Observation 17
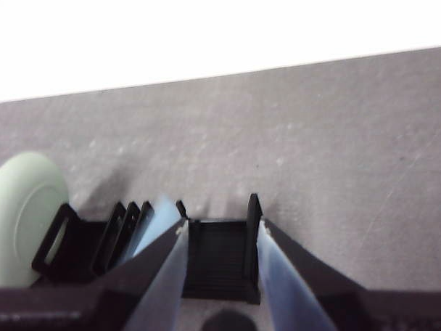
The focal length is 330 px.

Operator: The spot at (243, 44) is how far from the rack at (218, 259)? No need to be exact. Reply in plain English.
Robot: A string stretched from the rack at (218, 259) to the spot at (243, 44) would measure 479 mm.
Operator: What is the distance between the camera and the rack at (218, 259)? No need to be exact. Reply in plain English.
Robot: By my estimate, the rack at (218, 259) is 467 mm from the camera.
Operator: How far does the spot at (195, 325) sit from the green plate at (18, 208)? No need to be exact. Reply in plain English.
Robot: Taking depth into account, the green plate at (18, 208) and the spot at (195, 325) are 264 mm apart.
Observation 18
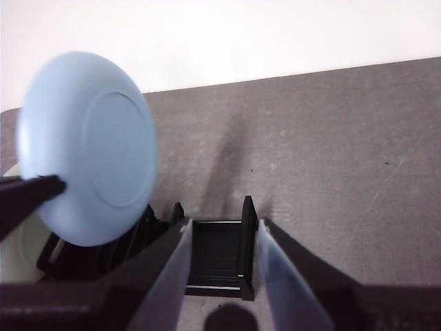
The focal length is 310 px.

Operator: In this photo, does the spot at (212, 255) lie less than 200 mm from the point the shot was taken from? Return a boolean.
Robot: false
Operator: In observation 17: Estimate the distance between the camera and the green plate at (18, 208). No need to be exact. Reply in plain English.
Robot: The camera sees the green plate at (18, 208) at a depth of 409 mm.
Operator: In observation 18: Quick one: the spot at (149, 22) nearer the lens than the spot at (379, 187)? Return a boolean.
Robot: false
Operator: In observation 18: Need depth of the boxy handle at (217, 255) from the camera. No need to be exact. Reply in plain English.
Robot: From where the picture was taken, the boxy handle at (217, 255) is about 470 mm away.
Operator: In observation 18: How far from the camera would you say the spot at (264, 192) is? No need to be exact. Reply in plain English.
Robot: From where the picture was taken, the spot at (264, 192) is about 534 mm away.
